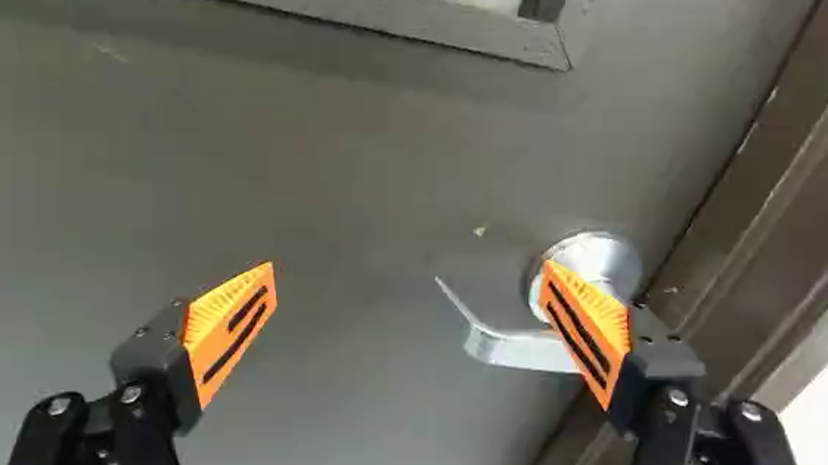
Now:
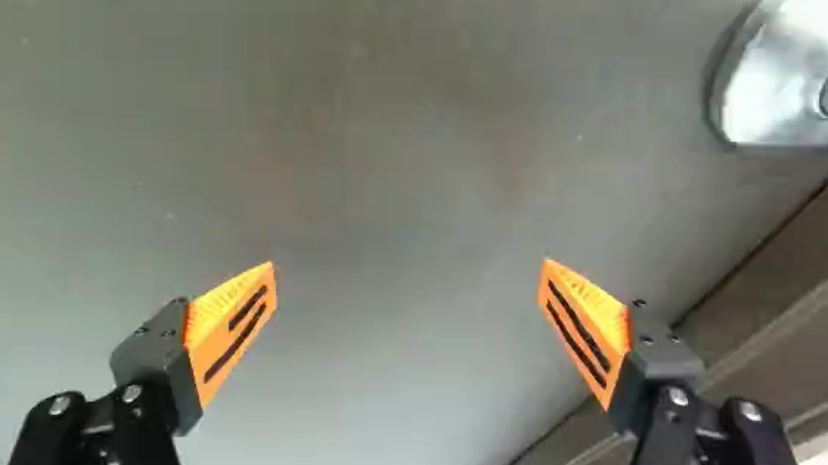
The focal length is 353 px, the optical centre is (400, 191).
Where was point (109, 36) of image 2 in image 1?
[204, 272]
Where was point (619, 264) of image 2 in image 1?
[503, 389]
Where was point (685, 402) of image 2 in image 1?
on the gripper
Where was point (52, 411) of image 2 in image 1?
on the gripper
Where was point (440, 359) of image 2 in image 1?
[386, 463]
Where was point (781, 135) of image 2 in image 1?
hidden
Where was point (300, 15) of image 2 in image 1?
[308, 265]
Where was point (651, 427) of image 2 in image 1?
on the gripper
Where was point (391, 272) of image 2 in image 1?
[350, 396]
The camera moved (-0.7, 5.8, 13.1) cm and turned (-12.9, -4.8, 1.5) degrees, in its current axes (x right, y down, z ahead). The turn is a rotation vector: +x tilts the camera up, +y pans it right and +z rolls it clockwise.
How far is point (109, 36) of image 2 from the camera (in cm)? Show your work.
Match in image 1: (204, 272)
Lens distortion: small
Without the rotation = (204, 272) rotated by (12.9, 4.8, -1.5) degrees = (247, 194)
Parallax in y = 194 − 36 = 158 px
Pixels from centre = 194 − 191 = 3 px
Depth = (focal length × move down − pixels from centre × move ahead) ÷ parallax = (353 × 5.8 − 3 × 13.1) ÷ 158 = (2047.4 − 39.3) ÷ 158 = 2008.1 ÷ 158 = 12.7 cm
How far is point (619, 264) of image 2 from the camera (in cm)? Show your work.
Match in image 1: (503, 389)
Lens distortion: small
Without the rotation = (503, 389) rotated by (12.9, 4.8, -1.5) degrees = (529, 296)
Parallax in x = 529 − 619 = -90 px
Pixels from centre = 529 − 400 = 129 px
Depth = (focal length × move right − pixels from centre × move ahead) ÷ parallax = (353 × (-0.7) − 129 × 13.1) ÷ (-90) = (-247.1 − 1689.9) ÷ (-90) = -1937 ÷ (-90) = 21.5 cm
